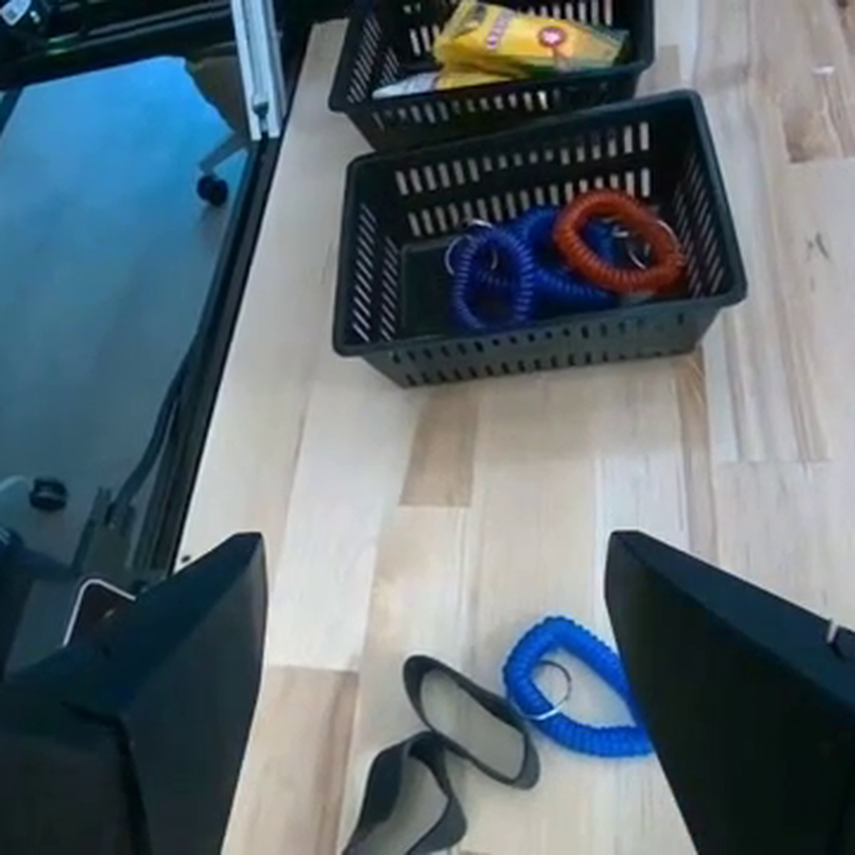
[request] Gripper frame: the black clip at (440, 735)'s up/down offset from the tool axis? Answer in cm. Digits only. Count up as positive.
[reply] -13.9
[request] Going 25 centimeters along the direction the fingers point: short of the black clip at (440, 735) still?
[reply] No
